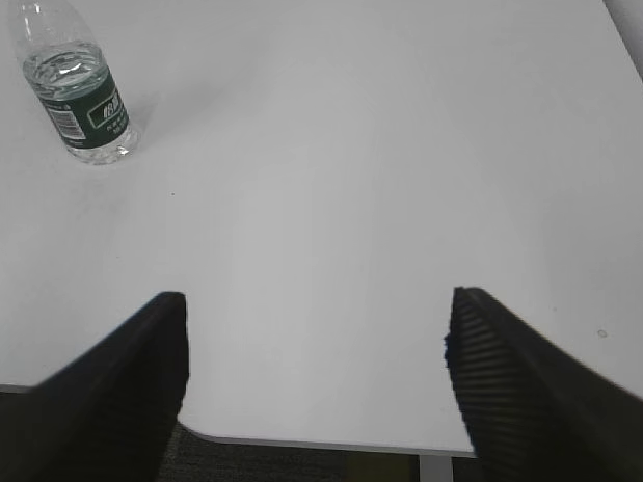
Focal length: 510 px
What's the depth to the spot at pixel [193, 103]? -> 49.8 cm
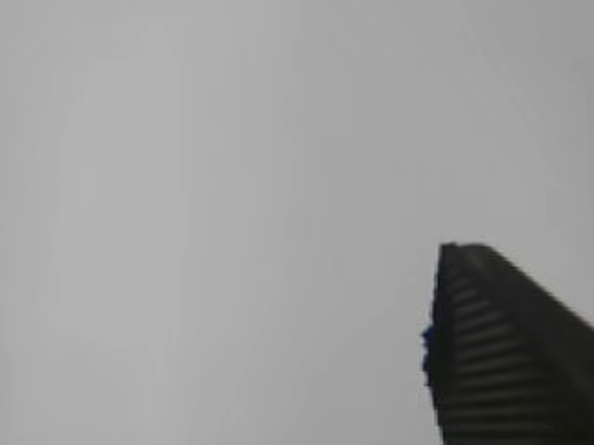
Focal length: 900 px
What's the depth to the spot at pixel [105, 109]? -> 41.5 cm
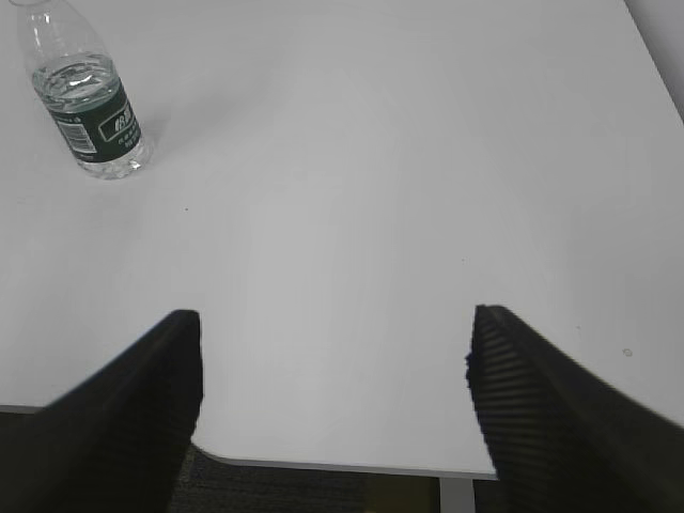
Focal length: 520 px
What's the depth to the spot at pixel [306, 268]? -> 40.2 cm
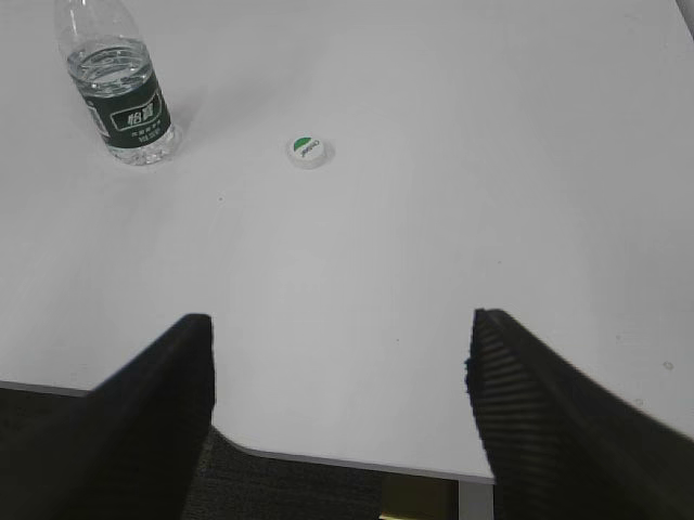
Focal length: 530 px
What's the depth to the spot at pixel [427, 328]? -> 37.2 cm
